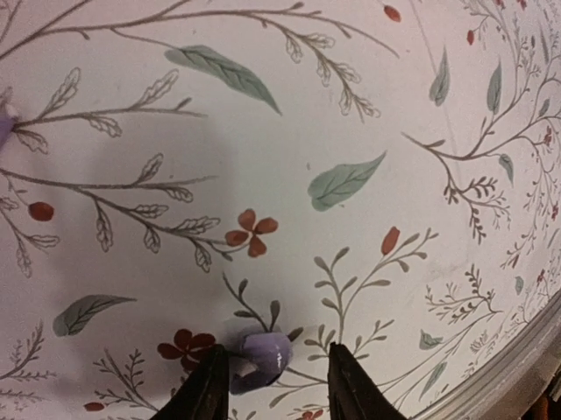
Prompt: What's the camera depth reading for the surface at column 113, row 213? Measure in inches.
Response: Measured from the camera, the surface at column 113, row 213 is 2.9 in away.

Prompt: What distance is the surface at column 239, row 258 from the camera at? Measure in inches.
Response: The range from the camera to the surface at column 239, row 258 is 3.5 in.

Prompt: At what distance from the camera does the surface at column 479, row 149 appear? Measure in inches.
Response: The estimated depth of the surface at column 479, row 149 from the camera is 4.6 in.

Prompt: Depth estimate for the surface at column 359, row 66, please. Measure in inches.
Response: The surface at column 359, row 66 appears at a camera distance of 3.4 in.

